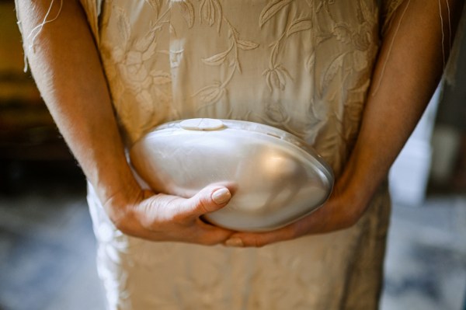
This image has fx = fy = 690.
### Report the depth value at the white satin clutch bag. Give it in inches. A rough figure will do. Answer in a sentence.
The image puts the white satin clutch bag at a depth of 26 inches.

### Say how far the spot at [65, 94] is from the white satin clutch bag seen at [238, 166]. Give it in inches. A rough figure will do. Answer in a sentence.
The Euclidean distance from the spot at [65, 94] to the white satin clutch bag seen at [238, 166] measures 9 inches.

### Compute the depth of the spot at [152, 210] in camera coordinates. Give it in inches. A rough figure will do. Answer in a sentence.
Seen from the camera, the spot at [152, 210] lies at a depth of 29 inches.

